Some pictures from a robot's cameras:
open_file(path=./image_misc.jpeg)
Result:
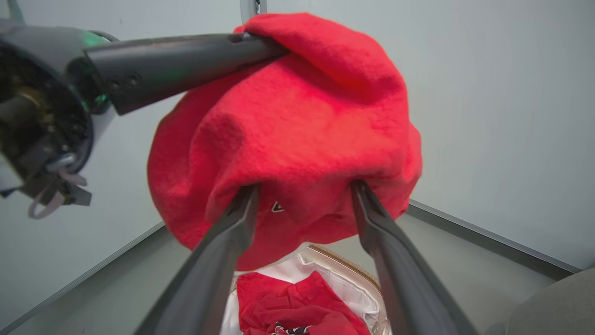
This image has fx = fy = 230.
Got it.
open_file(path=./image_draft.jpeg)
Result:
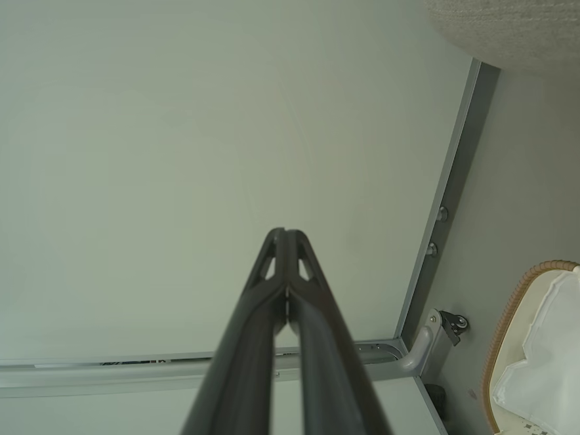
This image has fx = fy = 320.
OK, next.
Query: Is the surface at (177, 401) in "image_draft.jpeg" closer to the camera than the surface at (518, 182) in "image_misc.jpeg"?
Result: No
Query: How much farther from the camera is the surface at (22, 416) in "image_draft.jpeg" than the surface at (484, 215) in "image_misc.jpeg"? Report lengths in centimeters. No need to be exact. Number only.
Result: 11
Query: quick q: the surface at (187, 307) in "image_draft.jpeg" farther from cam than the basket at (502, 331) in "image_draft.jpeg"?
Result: Yes
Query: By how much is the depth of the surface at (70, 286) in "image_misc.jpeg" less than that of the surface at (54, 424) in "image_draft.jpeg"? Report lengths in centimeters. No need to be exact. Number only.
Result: 21
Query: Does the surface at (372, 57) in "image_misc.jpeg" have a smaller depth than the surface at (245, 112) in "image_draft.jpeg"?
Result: Yes
